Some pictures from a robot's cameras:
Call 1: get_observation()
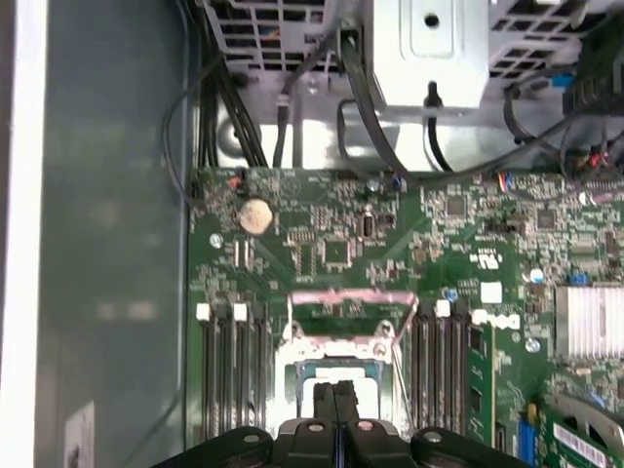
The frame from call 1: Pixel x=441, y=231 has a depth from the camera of 239mm.
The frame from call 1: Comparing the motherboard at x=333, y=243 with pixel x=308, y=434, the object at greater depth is the motherboard at x=333, y=243.
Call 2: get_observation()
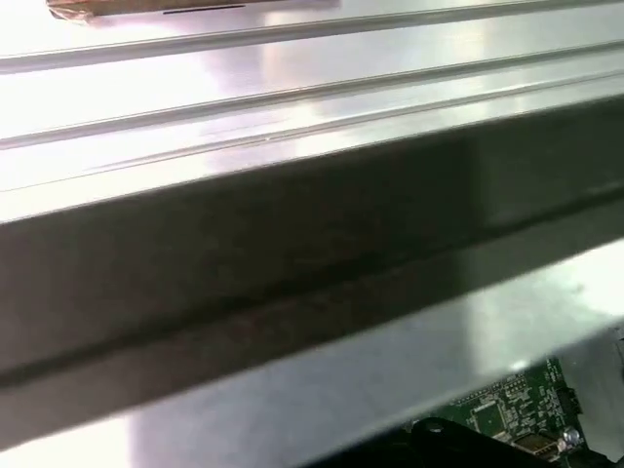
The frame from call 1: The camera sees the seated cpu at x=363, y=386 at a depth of 225mm.
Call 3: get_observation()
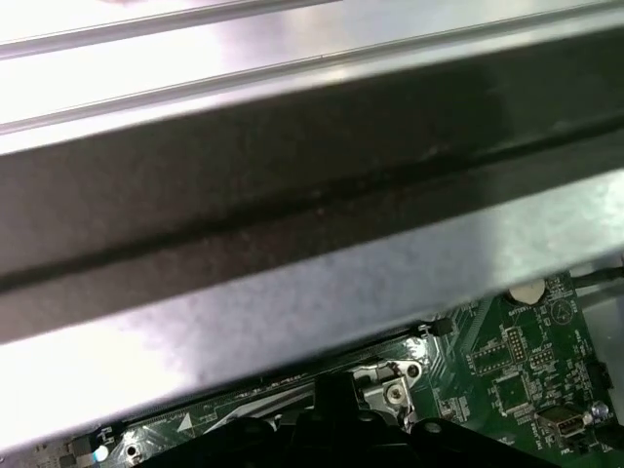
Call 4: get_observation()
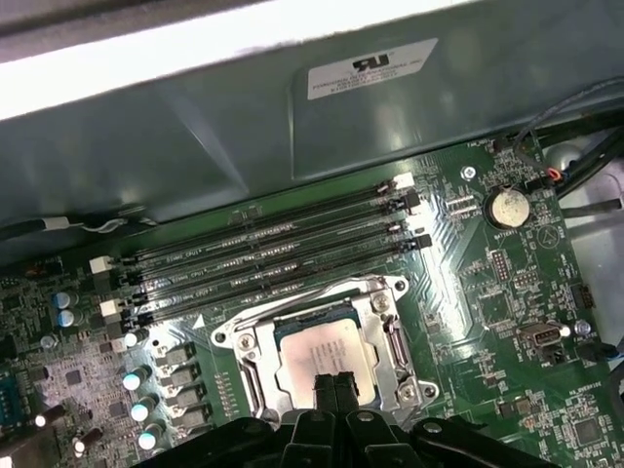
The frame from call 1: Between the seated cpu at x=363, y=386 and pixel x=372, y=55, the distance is 175mm.
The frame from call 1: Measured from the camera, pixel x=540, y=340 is 239mm away.
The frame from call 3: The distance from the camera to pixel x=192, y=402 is 165mm.
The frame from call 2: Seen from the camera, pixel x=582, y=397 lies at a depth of 218mm.
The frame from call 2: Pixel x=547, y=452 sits 177mm from the camera.
